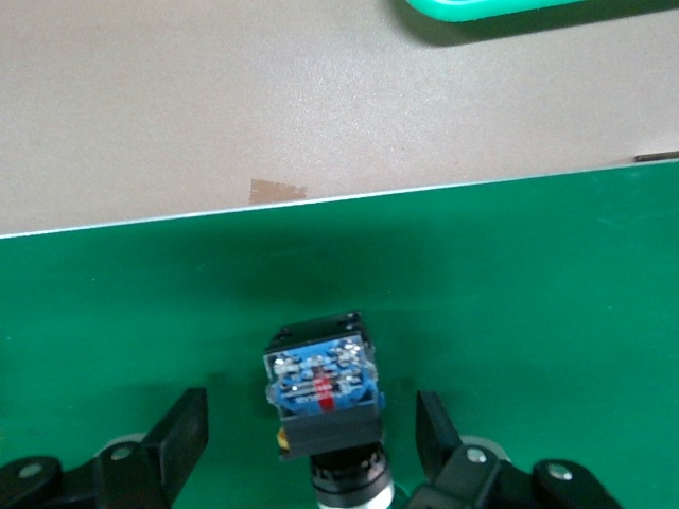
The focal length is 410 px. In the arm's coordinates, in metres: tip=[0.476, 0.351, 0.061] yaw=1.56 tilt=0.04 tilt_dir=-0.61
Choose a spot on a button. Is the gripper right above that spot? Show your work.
Button: pixel (324, 397)
Where the gripper would land: (315, 405)
Offset right in the image ≈ 0.005 m
Offset up in the image ≈ 0.018 m
Image right, in the arm's axes = (cos(yaw), sin(yaw)) = (cos(1.56), sin(1.56)) = (0.011, 1.000)
Image up, in the arm's axes = (-sin(yaw), cos(yaw)) = (-1.000, 0.011)
Move = offset right × image right + offset up × image up = 0.005 × (0.011, 1.000) + 0.018 × (-1.000, 0.011) = (-0.018, 0.005) m
New position = tip + move = (0.476, 0.351) + (-0.018, 0.005) = (0.458, 0.356) m
Length of the move = √((-0.018)² + 0.005²) = 0.019 m
Lined up (within 0.02 m)? 0.019 < 0.02, so yes
